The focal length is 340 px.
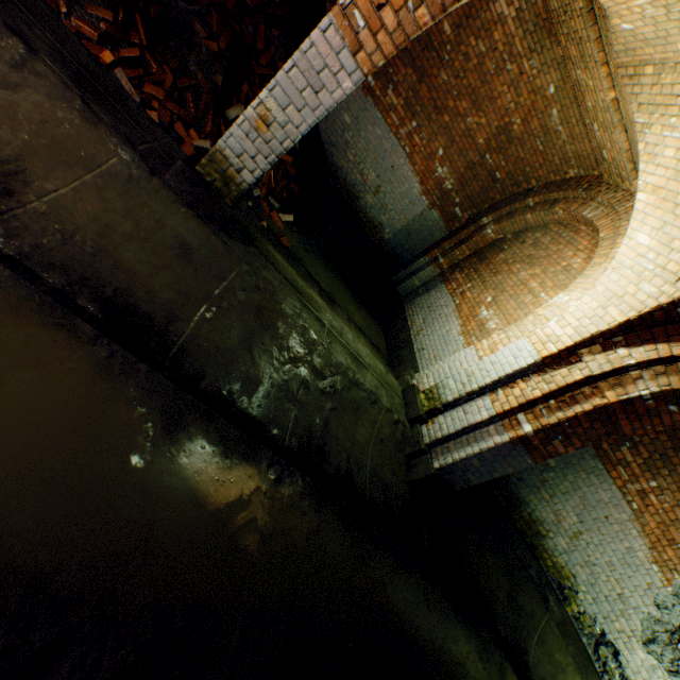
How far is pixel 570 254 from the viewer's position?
583cm

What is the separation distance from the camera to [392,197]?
786cm

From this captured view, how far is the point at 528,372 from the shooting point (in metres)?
4.31

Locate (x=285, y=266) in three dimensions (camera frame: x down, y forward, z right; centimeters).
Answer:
(-89, 412, -66)

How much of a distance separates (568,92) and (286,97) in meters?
5.19

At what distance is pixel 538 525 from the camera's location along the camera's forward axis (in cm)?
574

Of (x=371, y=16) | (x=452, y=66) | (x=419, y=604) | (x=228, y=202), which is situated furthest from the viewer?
(x=452, y=66)

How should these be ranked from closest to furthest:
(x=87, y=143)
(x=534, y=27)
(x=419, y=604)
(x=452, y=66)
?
(x=87, y=143) < (x=419, y=604) < (x=534, y=27) < (x=452, y=66)

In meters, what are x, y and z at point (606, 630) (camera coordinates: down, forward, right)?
(4.65, 5.44, 4.26)

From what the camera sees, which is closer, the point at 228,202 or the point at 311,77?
the point at 311,77

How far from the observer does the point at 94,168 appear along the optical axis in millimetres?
2613

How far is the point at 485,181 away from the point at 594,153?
85.0 inches

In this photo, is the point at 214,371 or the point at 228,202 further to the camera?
the point at 228,202

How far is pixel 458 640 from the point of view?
13.0 ft

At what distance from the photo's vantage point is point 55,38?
275 centimetres

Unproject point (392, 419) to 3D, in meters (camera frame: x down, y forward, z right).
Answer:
(1.06, 4.54, 0.70)

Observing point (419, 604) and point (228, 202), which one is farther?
point (419, 604)

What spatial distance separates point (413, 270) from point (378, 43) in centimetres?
621

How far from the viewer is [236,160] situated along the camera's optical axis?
2998 millimetres

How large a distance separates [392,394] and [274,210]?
11.9ft

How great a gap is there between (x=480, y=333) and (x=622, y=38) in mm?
3935

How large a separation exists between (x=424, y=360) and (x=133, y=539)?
211 inches

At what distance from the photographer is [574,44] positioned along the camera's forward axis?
14.7ft
